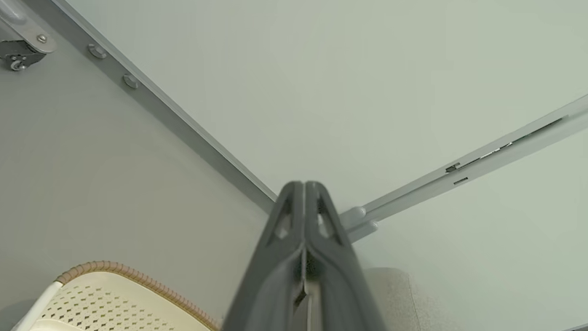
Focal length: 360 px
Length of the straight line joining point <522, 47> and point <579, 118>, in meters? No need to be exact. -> 0.23 meters
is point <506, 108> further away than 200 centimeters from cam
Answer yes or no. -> no
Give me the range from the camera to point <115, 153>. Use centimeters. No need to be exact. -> 65 centimeters
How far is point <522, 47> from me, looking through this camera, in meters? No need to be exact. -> 0.65 meters
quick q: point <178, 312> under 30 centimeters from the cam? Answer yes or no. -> no
